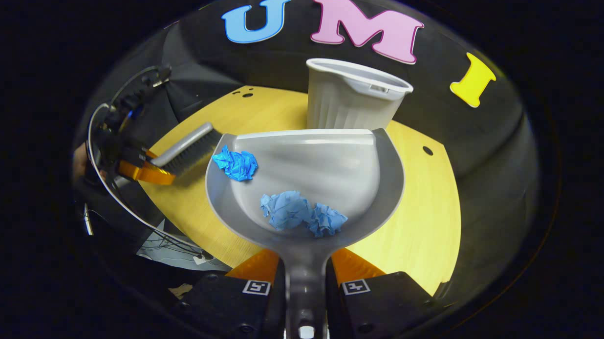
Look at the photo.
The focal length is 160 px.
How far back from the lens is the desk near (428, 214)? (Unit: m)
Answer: roughly 0.280 meters
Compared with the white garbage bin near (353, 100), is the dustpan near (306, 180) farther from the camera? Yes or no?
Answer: no
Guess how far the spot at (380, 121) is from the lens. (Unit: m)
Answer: roughly 0.246 meters
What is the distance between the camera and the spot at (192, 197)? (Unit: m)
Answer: roughly 0.288 meters
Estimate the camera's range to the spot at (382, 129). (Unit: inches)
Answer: roughly 6.1 inches
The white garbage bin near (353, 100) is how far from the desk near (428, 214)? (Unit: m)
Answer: roughly 0.350 meters
